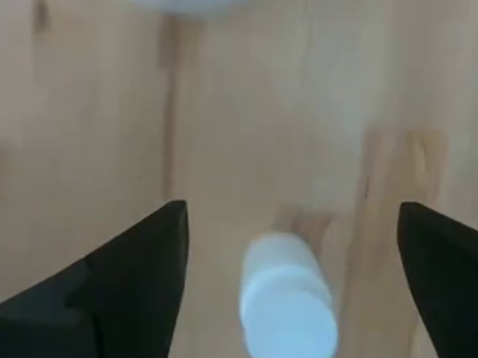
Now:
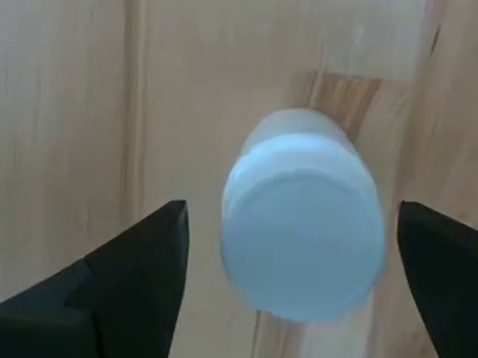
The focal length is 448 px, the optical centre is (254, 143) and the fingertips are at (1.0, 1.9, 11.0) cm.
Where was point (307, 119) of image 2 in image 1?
[287, 243]
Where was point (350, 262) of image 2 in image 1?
[317, 345]
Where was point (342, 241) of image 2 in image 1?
[312, 333]
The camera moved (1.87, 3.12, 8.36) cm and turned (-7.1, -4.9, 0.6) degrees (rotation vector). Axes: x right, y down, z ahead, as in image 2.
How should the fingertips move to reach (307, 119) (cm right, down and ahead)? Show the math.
In image 1: (287, 243)
Lens distortion: small
Corrected for the turn = (287, 243) rotated by (7.1, 4.9, -0.6) degrees = (326, 186)
Shift in y = 186 - 119 = 67 px
Pixels from centre = 186 - 143 = 43 px
Depth = (focal length · move down - pixels from centre · move ahead) / shift = (448 · 3.12 - 43 · 8.36) / 67 = (1397.76 - 359.48) / 67 = 1038.28 / 67 = 15.5 cm
Right of the camera = (x - centre x) · depth / focal length = (307 - 254) · 15.5 / 448 = 1.8 cm
Down from the camera = (y - centre y) · depth / focal length = (119 - 143) · 15.5 / 448 = -0.8 cm
From the fingertips = (right, down, depth) - fingertips = (1.8, -0.8, 15.5) - (1.0, 1.9, 11.0) = (0.8, -2.7, 4.5) cm
Between the fingers? no
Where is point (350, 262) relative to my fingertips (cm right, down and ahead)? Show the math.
In image 1: (317, 345)
Lens distortion: small, but there's too little parallax to triangulate reliably
Depth ≈ 10.4 cm
Right of the camera = (x - centre x) · depth / focal length = (350 - 254) · 10.4 / 448 = 2.2 cm
Down from the camera = (y - centre y) · depth / focal length = (262 - 143) · 10.4 / 448 = 2.8 cm
From the fingertips = (right, down, depth) - fingertips = (2.2, 2.8, 10.4) - (1.0, 1.9, 11.0) = (1.2, 0.9, -0.6) cm
Between the fingers? yes
